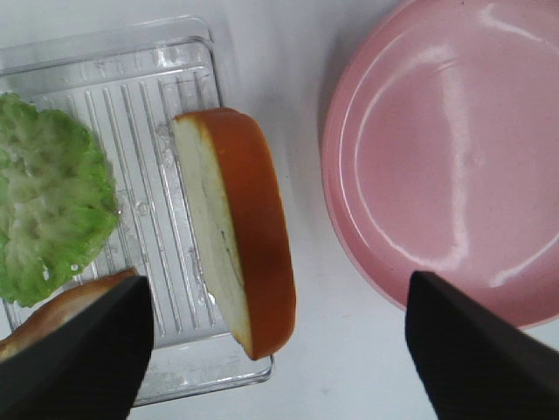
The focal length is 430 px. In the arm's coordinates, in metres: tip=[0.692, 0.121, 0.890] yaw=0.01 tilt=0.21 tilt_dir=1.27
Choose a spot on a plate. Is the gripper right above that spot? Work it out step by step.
Plate: pixel (441, 142)
Spot straight below the gripper: (271, 273)
Error right in the image ≈ 0.115 m
Error up in the image ≈ 0.039 m
Image right, in the arm's axes = (cos(yaw), sin(yaw)) = (cos(0.01), sin(0.01)) = (1.000, 0.010)
Image up, in the arm's axes = (-sin(yaw), cos(yaw)) = (-0.010, 1.000)
Move = error right * image right + error up * image up = 0.115 * (1.000, 0.010) + 0.039 * (-0.010, 1.000) = (0.115, 0.040) m
New position = tip + move = (0.692, 0.121) + (0.115, 0.040) = (0.807, 0.161) m
Distance to move = sqrt(0.115^2 + 0.040^2) = 0.122 m
Lined up (within 0.02 m)? 0.122 >= 0.02, so no
